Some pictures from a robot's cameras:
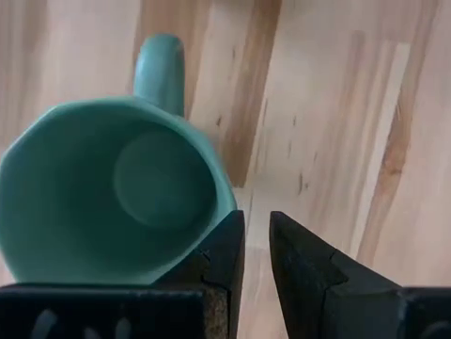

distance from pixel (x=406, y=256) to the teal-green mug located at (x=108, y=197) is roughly 0.21 metres
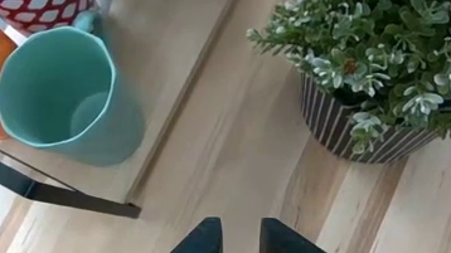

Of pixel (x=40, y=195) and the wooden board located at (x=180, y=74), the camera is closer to pixel (x=40, y=195).
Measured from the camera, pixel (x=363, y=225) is 0.36 metres away.
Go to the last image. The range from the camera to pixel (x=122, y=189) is 0.35 metres.
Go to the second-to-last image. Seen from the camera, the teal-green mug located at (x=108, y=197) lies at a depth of 0.18 metres.
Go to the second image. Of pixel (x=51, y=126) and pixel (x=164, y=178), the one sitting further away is pixel (x=164, y=178).
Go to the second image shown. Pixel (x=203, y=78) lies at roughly 0.42 metres from the camera.
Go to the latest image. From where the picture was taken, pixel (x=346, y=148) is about 0.35 metres away.
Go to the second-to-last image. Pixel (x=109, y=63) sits 0.20 metres from the camera.
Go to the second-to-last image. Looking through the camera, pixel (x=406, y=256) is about 0.21 metres away.
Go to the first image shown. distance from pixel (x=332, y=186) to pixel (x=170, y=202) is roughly 0.11 metres
